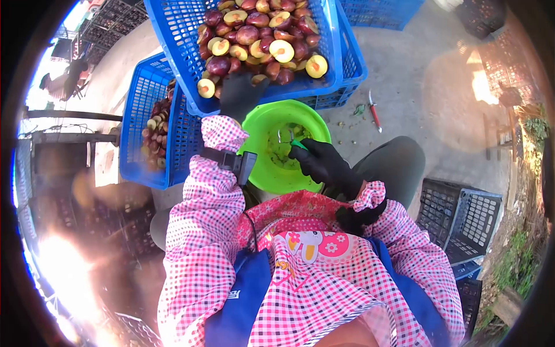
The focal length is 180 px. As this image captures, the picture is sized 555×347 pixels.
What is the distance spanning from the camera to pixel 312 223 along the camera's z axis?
38.3cm

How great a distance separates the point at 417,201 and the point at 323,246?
72.6cm

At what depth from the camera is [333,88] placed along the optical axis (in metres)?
0.350

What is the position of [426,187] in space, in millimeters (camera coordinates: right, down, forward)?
(650, 41, 626)

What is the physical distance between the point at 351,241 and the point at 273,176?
40.1 cm

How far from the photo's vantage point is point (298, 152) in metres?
0.321

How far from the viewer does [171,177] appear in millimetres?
522

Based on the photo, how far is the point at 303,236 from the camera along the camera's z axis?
11.28 inches

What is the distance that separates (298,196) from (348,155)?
1.083 ft

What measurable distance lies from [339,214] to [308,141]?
16.2 centimetres

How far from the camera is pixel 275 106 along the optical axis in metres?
0.482

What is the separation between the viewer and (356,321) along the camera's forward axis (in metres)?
0.107

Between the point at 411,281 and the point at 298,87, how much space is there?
439mm

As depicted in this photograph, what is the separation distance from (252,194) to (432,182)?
2.615 ft

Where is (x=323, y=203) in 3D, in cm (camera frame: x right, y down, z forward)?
(9.9, 6.6, 45.1)

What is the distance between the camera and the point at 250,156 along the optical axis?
0.358 m

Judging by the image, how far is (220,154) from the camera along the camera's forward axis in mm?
311

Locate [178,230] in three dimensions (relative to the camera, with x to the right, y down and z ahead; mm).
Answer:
(-184, 89, 255)
